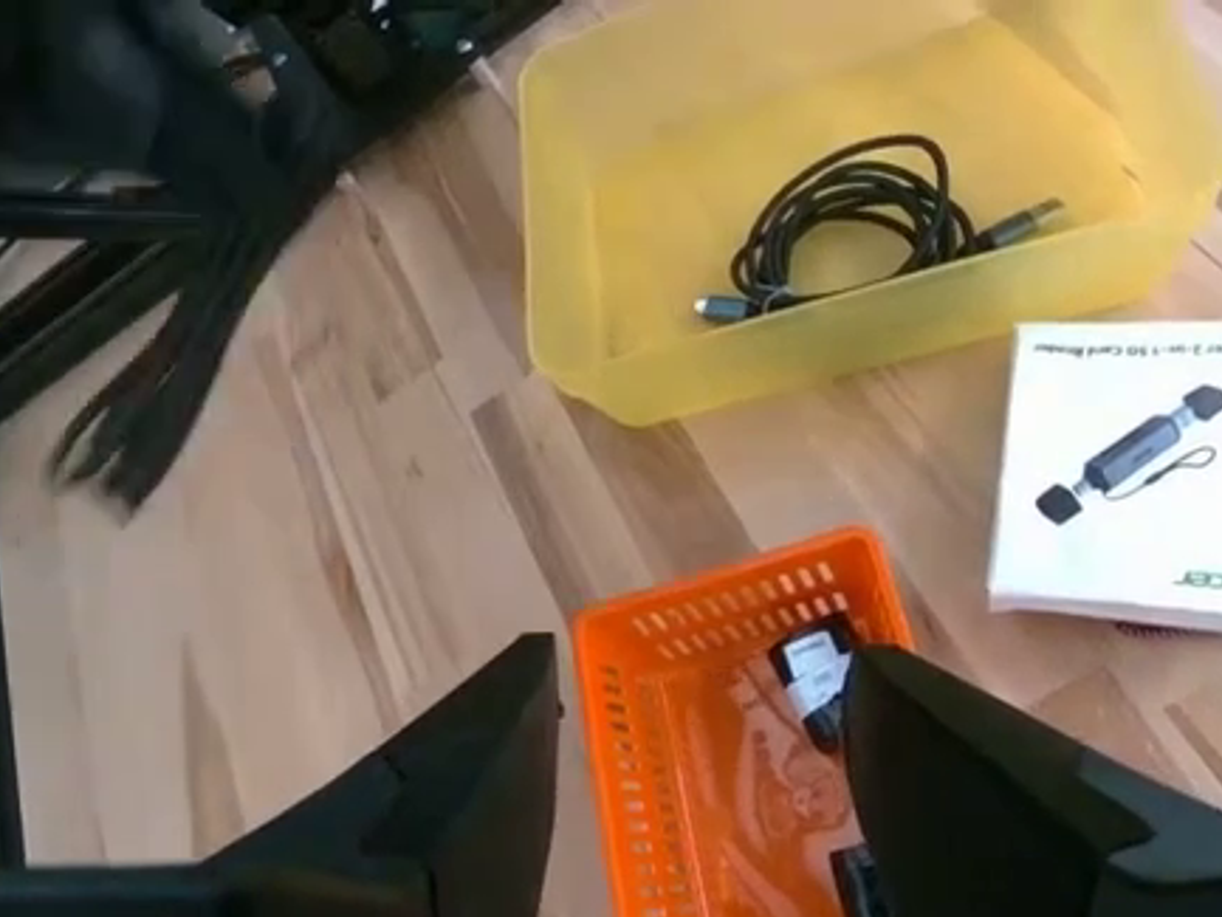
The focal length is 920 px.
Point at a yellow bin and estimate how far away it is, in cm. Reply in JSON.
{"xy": [698, 97], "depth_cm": 45.2}
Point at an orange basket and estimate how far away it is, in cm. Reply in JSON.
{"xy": [723, 799], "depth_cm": 33.7}
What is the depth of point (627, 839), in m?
0.302
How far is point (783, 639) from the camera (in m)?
0.338
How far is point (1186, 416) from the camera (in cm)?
30.5
